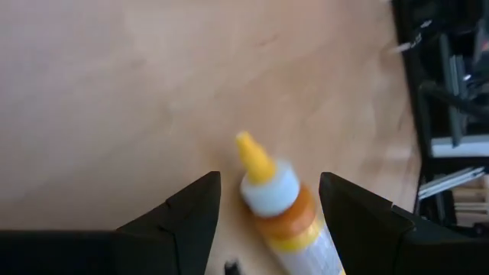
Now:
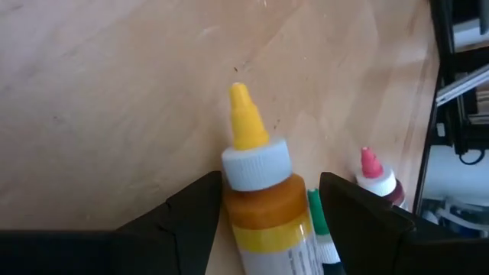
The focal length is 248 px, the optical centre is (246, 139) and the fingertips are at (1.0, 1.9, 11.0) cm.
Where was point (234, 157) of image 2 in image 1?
[253, 192]
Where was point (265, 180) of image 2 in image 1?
[281, 205]
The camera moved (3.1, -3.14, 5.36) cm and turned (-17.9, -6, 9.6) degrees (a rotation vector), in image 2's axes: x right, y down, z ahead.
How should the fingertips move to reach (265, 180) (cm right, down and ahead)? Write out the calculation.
In image 1: (281, 205)
Lens distortion: small
Without the rotation = (281, 205) rotated by (17.9, 6, -9.6) degrees = (311, 118)
Parallax in y = 118 - 180 = -62 px
Pixels from centre = 118 - 139 = -21 px
Depth = (focal length * move down - pixels from centre * move ahead) / parallax = (248 * (-3.14) - (-21) * 5.36) / (-62) = (-778.72 - (-112.56)) / (-62) = -666.16 / (-62) = 10.7 cm
Right of the camera = (x - centre x) * depth / focal length = (265 - 246) * 10.7 / 248 = 0.8 cm
Down from the camera = (y - centre y) * depth / focal length = (180 - 139) * 10.7 / 248 = 1.8 cm
From the fingertips = (right, down, depth) - fingertips = (0.8, 1.8, 10.7) - (1.0, 1.9, 11.0) = (-0.2, -0.1, -0.3) cm
Between the fingers? yes
